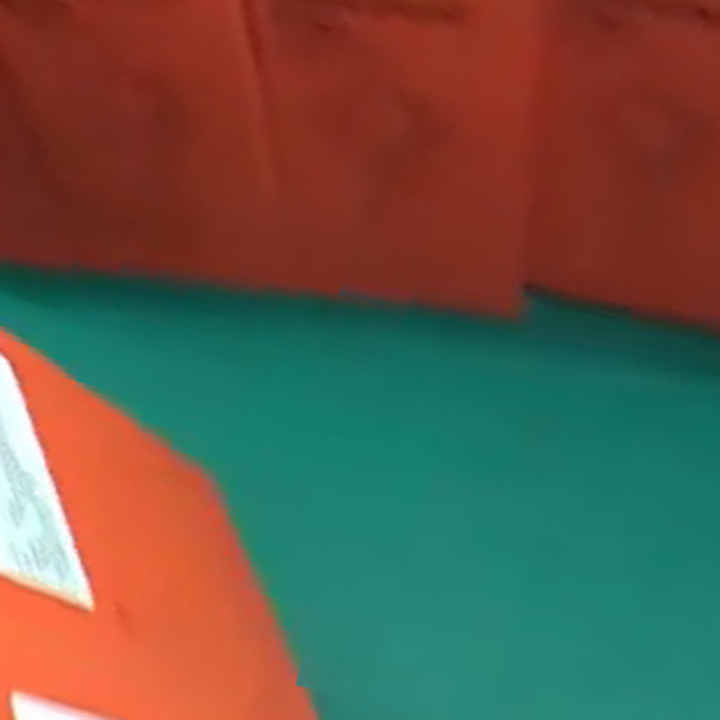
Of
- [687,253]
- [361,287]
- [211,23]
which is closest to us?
[211,23]

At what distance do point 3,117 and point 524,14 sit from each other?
0.181 meters

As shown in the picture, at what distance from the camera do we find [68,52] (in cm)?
43.7

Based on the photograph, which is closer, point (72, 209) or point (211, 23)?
point (211, 23)

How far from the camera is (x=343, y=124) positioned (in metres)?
0.443

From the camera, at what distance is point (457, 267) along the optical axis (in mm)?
496

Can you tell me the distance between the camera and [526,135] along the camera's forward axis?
43.3 cm

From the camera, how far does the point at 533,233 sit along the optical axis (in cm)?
47.3

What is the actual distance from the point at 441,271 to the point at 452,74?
100mm

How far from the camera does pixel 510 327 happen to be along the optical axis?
524 mm

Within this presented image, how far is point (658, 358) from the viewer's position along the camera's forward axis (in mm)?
510

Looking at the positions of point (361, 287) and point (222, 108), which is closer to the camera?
point (222, 108)

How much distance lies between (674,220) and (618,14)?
3.45 inches

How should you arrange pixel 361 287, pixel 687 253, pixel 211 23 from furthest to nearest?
pixel 361 287, pixel 687 253, pixel 211 23

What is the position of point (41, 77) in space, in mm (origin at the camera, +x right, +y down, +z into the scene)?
(-101, -89, 449)

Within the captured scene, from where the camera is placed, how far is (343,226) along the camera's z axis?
1.586ft

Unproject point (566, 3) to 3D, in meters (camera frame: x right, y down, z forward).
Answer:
(0.056, -0.097, 0.382)

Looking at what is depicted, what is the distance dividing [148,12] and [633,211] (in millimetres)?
164

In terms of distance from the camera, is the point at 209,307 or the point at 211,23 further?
the point at 209,307

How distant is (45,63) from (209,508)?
149 mm

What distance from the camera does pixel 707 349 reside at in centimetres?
51.0

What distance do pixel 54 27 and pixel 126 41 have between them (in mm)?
22

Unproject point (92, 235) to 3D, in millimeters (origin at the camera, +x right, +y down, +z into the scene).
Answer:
(-96, -45, 512)
